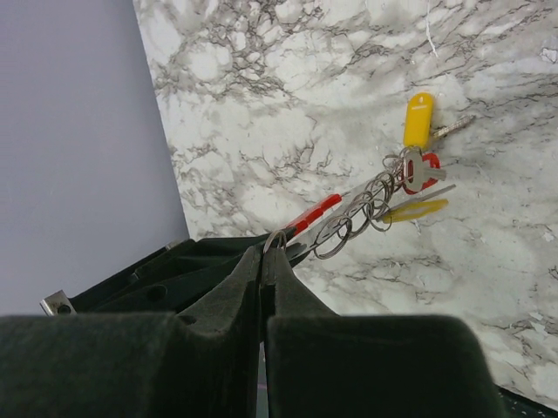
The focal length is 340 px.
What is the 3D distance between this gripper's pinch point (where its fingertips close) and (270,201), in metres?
0.332

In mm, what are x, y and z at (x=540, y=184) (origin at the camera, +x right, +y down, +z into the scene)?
(183, -19, 238)

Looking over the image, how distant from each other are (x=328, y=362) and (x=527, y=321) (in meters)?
0.319

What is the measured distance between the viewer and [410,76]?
28.4cm

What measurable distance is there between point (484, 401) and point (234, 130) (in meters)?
0.489

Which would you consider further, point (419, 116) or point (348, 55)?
point (348, 55)

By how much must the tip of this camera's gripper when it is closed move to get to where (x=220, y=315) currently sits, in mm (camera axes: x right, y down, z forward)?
(-7, 5, -73)

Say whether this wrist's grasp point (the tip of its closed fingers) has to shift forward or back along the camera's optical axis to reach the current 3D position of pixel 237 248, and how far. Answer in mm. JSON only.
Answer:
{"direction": "forward", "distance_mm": 66}

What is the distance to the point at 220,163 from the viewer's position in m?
0.549

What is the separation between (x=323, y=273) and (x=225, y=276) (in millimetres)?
277

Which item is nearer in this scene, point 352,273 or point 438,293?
point 438,293

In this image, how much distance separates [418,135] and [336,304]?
0.250m

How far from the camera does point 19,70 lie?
0.549 meters

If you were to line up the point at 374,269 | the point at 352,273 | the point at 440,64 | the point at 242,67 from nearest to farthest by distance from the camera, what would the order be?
the point at 440,64 → the point at 374,269 → the point at 352,273 → the point at 242,67

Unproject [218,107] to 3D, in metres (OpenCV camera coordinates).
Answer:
(-0.092, -0.152, 0.506)

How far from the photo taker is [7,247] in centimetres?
56.4

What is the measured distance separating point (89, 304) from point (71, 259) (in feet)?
1.724

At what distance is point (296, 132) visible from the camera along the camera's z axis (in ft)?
1.319

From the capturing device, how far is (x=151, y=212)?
2.342 feet

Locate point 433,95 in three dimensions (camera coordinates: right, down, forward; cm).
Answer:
(12.3, -9.3, 27.4)

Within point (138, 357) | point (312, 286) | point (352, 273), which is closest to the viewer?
point (138, 357)

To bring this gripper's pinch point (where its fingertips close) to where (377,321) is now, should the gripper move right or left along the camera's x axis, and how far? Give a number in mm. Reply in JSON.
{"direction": "right", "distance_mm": 17}

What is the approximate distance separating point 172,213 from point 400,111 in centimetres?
56.6

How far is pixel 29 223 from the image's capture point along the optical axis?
22.78 inches

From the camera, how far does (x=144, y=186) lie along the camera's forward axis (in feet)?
2.292

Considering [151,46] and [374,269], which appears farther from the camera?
[151,46]

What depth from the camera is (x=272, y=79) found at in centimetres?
40.5
